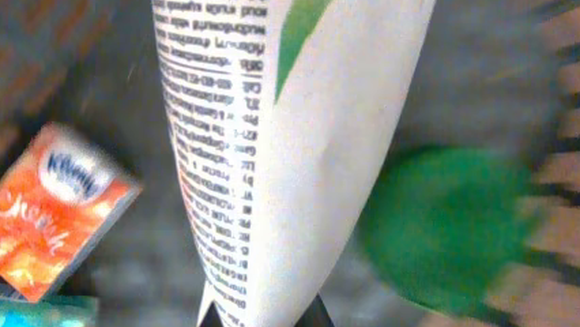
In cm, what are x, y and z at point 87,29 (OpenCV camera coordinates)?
(-9.1, -6.1, 19.3)

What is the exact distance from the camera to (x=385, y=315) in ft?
0.836

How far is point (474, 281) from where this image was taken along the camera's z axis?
0.179 meters

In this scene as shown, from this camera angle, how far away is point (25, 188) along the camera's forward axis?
19.6 cm

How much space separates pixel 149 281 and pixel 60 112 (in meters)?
0.100

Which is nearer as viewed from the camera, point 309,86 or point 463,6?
point 309,86

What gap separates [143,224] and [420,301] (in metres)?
0.141

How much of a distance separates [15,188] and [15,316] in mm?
61

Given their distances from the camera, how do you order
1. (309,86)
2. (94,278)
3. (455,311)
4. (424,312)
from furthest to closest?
(424,312)
(94,278)
(455,311)
(309,86)

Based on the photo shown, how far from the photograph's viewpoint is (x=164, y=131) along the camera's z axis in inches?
8.94

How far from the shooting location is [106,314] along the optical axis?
9.27 inches

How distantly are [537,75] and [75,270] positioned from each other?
26.8cm

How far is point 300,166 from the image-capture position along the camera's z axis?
2.46 inches

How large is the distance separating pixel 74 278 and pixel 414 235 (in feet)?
0.574

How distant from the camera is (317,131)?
0.062 meters

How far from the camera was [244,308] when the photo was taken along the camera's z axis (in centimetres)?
6.8

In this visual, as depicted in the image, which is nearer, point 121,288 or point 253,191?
point 253,191

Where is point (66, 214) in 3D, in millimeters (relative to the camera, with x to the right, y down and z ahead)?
(-104, 24, 200)

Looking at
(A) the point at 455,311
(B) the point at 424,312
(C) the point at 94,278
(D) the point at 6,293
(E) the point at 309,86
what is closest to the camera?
(E) the point at 309,86

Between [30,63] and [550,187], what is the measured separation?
26.1 centimetres

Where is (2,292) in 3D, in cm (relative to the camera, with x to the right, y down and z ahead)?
(-14.1, 6.3, 21.1)

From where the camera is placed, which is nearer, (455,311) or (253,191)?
(253,191)

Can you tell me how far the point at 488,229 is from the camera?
178 mm
